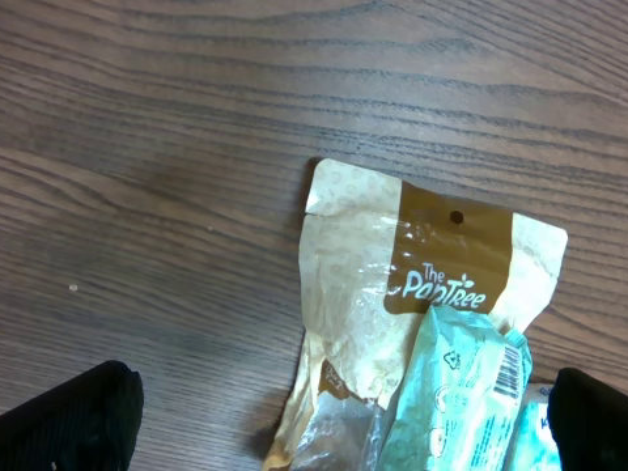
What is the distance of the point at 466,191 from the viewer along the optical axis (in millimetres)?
227

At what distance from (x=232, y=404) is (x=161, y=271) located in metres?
0.086

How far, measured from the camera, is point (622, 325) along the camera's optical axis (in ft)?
0.827

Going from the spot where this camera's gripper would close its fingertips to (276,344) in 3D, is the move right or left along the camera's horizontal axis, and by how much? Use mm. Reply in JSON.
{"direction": "left", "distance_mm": 26}

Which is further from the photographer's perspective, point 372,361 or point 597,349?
point 597,349

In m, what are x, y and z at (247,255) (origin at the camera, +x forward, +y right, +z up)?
(0.227, -0.034, -0.011)

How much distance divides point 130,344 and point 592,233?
268 mm

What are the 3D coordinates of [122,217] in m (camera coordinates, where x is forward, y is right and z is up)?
(0.218, -0.095, 0.009)

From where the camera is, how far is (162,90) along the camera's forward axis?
20.7 centimetres

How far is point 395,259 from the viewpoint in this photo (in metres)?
0.196

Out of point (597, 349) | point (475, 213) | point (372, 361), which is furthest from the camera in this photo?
point (597, 349)

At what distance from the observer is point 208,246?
224 mm

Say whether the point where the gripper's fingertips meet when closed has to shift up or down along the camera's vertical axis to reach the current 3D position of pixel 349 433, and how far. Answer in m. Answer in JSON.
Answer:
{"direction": "down", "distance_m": 0.070}

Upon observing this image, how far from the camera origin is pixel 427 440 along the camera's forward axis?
19.0 centimetres

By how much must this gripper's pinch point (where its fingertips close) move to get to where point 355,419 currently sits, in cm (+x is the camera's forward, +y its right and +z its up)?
(12.5, 1.6, -6.2)

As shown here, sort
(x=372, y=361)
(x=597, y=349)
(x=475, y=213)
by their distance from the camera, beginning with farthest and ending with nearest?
(x=597, y=349), (x=475, y=213), (x=372, y=361)

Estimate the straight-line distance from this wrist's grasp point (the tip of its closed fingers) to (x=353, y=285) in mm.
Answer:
100

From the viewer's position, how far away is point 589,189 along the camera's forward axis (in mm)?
232

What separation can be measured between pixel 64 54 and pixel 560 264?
27.9 centimetres

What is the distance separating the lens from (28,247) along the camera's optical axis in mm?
219

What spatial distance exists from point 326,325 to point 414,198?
0.075m

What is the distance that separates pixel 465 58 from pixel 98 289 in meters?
0.223

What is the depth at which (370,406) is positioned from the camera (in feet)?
0.680

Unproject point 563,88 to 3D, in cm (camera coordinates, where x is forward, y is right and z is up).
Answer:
(21.9, 13.4, 7.9)

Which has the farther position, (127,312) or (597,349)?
(597,349)

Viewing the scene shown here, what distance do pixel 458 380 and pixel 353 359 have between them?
5.0cm
